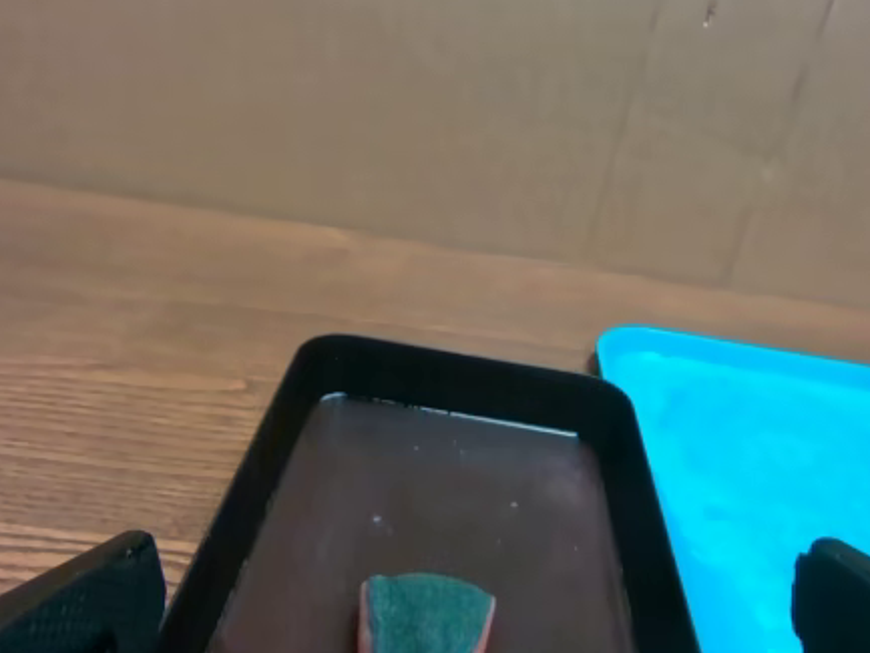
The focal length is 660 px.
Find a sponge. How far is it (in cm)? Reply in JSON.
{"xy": [426, 613], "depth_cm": 24.4}
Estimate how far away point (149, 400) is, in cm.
35.7
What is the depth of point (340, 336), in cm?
37.0
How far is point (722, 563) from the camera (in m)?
0.327
